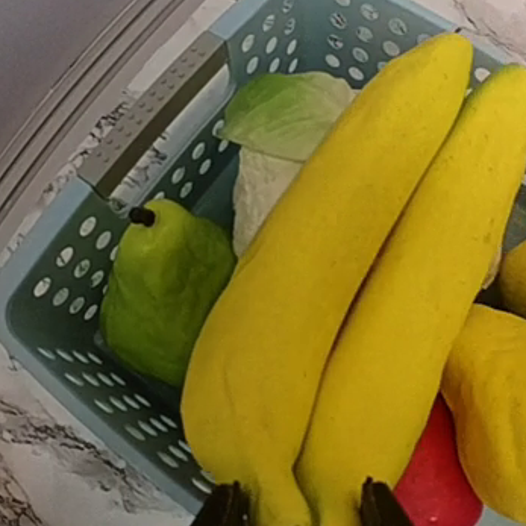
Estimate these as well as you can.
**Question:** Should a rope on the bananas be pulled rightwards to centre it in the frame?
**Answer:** no

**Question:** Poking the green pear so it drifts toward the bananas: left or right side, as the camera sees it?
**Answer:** left

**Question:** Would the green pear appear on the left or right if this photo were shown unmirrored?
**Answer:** left

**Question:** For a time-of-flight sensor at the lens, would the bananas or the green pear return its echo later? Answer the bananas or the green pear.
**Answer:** the green pear

